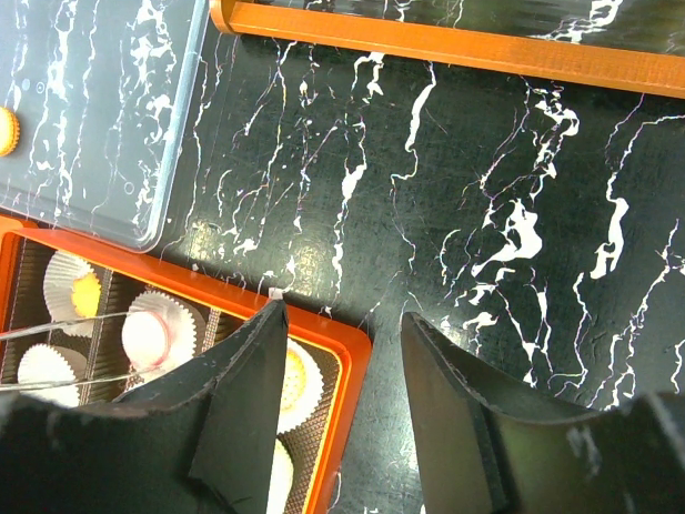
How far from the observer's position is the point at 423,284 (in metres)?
0.31

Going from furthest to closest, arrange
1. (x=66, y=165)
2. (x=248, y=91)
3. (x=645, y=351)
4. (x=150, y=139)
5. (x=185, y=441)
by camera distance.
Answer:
1. (x=66, y=165)
2. (x=150, y=139)
3. (x=248, y=91)
4. (x=645, y=351)
5. (x=185, y=441)

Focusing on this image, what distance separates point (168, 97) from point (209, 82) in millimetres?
43

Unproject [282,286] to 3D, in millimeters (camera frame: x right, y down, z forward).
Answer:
(-47, 24, 345)

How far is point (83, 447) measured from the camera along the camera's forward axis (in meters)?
0.04

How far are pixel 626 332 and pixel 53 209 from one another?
19.54 inches

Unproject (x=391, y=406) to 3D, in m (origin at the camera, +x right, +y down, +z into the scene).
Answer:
(0.036, 0.110, 0.318)

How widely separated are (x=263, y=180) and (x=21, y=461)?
0.33m

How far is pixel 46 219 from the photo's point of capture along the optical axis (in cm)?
42.8

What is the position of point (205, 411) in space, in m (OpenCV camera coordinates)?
(-0.022, 0.025, 0.070)

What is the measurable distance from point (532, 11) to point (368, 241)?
0.19 m

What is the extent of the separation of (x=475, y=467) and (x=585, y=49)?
275 mm

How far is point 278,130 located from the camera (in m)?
0.34

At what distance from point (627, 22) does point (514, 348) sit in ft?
0.71

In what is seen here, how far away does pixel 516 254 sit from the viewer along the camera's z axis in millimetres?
289

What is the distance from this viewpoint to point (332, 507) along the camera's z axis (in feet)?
1.10

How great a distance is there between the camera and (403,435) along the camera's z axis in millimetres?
315

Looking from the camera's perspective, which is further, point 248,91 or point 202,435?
point 248,91

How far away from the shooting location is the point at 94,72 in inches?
15.95

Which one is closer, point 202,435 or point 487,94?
point 202,435

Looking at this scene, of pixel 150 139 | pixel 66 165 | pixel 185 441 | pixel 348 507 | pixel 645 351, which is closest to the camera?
pixel 185 441

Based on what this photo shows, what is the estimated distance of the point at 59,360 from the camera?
37.6cm

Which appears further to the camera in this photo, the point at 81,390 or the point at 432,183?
the point at 81,390
